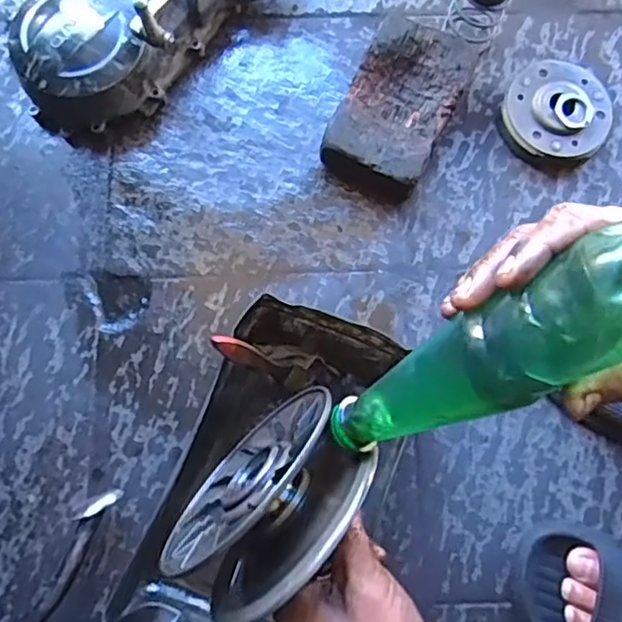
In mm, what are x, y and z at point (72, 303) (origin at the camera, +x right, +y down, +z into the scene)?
(-232, -13, 604)

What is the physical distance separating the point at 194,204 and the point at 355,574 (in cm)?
38.6

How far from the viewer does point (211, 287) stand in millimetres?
607

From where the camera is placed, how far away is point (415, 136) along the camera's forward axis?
0.587 meters

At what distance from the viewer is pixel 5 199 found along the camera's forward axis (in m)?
0.619

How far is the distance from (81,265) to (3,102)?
20.3 centimetres

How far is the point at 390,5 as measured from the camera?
2.122 ft

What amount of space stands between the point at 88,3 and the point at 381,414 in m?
0.490

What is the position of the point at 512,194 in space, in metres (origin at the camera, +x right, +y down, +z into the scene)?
(0.212, -0.126, 0.616)

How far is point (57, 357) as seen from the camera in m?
0.597

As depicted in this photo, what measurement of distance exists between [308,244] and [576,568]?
1.221 feet

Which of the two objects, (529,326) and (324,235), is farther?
(324,235)

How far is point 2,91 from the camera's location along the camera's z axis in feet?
2.071

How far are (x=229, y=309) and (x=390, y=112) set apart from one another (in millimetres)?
259

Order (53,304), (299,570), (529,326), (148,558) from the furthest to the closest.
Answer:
(53,304), (148,558), (299,570), (529,326)

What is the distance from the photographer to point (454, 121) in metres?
0.626

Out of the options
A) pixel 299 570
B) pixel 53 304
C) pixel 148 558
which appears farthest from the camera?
pixel 53 304

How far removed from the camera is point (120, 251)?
2.003 ft

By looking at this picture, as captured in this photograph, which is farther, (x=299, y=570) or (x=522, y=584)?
(x=522, y=584)

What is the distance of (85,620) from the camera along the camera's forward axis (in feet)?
1.875

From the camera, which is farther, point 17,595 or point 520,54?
point 520,54

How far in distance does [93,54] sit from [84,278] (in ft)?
0.716

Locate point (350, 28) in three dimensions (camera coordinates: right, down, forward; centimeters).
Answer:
(4.4, -32.2, 64.0)
